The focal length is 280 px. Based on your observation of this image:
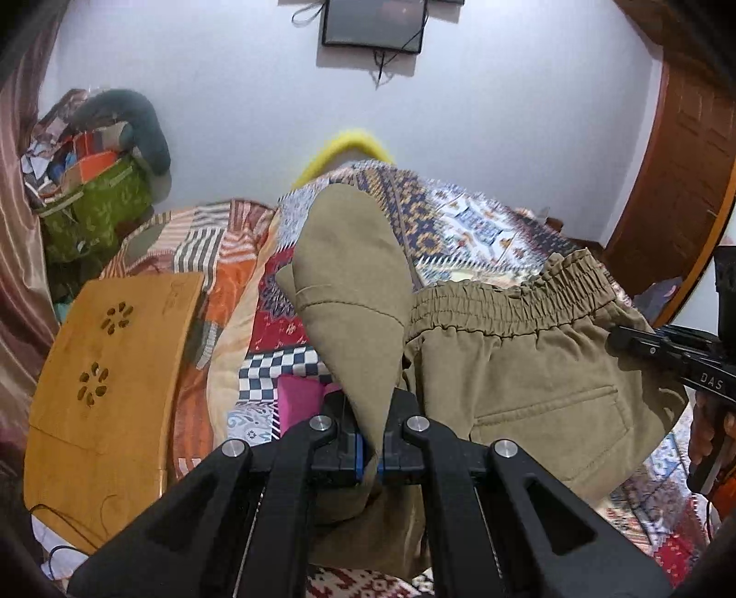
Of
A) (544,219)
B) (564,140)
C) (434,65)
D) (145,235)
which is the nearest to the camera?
(145,235)

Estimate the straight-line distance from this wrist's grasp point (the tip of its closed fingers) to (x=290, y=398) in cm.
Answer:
17.3

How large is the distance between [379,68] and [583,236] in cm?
198.1

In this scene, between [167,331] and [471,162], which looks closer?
[167,331]

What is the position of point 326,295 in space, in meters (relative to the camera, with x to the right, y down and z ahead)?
(-0.014, 0.000, 0.093)

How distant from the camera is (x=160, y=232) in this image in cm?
57.2

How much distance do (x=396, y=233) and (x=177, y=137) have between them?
119.0cm

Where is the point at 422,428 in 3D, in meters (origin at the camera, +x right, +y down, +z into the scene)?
(0.016, 0.038, 0.075)

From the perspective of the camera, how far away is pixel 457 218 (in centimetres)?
49.2

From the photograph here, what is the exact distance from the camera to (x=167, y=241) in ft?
1.80

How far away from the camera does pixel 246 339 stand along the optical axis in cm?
36.5

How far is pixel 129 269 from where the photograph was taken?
479mm

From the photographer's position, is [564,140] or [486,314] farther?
[564,140]

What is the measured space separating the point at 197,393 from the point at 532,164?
1786mm

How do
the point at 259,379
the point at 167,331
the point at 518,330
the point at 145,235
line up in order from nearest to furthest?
the point at 518,330 → the point at 259,379 → the point at 167,331 → the point at 145,235

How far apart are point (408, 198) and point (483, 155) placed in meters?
1.08

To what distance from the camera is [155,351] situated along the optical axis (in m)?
0.32

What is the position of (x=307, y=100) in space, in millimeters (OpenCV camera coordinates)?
(-259, -819, 959)

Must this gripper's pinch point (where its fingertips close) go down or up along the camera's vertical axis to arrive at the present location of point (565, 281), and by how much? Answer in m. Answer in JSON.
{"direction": "up", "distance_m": 0.047}

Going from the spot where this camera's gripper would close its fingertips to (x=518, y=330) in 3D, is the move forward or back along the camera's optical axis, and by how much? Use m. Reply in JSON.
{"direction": "forward", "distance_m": 0.042}

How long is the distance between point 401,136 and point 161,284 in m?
1.15

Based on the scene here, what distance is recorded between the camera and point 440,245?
442 millimetres

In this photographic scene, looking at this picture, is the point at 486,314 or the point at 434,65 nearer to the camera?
the point at 486,314

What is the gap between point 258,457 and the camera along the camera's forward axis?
0.212 feet

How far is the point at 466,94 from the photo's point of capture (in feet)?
3.33

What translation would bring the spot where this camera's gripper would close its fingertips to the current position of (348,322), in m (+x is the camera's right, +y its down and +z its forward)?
(-0.006, -0.027, -0.041)

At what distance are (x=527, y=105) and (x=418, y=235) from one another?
131.4 centimetres
